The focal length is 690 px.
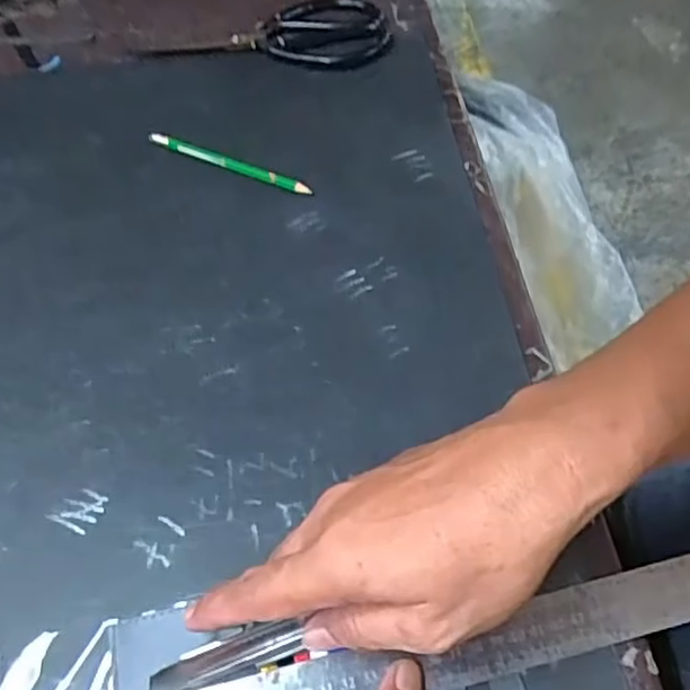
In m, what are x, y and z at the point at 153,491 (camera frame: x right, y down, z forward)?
(-0.101, 0.077, 0.366)

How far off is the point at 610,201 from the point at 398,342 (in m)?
1.409

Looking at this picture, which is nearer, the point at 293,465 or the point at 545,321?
the point at 293,465

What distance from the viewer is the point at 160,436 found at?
1.269ft

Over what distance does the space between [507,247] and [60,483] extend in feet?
1.017

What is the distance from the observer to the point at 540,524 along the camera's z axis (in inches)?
9.71

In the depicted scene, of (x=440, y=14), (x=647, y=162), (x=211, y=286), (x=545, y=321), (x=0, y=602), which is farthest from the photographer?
(x=440, y=14)

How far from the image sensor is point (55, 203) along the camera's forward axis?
0.497 meters

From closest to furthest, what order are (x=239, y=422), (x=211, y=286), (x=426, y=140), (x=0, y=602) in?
(x=0, y=602), (x=239, y=422), (x=211, y=286), (x=426, y=140)

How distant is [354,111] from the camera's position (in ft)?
1.785

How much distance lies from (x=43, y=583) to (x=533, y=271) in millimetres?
1213

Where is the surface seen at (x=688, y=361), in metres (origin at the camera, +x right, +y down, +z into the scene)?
(0.135, 0.006, 0.273)

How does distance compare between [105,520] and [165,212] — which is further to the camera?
[165,212]

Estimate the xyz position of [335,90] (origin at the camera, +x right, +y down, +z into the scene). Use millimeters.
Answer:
(-8, -208, 568)

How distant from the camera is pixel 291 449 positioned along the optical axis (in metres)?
0.376

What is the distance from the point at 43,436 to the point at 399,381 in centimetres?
20.2

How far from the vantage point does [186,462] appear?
1.232 ft

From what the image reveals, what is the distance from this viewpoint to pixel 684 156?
1753 mm

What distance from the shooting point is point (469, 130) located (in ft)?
1.765

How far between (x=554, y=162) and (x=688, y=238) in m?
0.405

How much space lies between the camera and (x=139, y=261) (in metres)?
0.465

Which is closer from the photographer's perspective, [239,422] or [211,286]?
[239,422]

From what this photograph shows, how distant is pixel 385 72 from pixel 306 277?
23.0 centimetres
